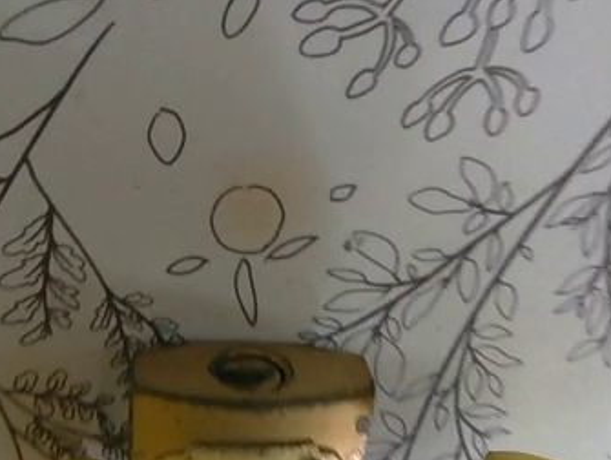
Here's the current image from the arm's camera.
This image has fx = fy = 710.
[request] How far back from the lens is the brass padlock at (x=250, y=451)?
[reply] Roughly 8.4 centimeters.
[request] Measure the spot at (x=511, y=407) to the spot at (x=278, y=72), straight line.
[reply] Roughly 5.9 centimeters.
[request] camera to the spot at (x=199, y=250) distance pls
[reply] Roughly 8.6 centimeters.
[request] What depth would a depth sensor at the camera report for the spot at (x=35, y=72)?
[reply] Roughly 7.5 centimeters.
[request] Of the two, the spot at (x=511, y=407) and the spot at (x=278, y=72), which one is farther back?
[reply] The spot at (x=511, y=407).
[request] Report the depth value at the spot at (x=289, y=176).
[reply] Roughly 8.4 centimeters.
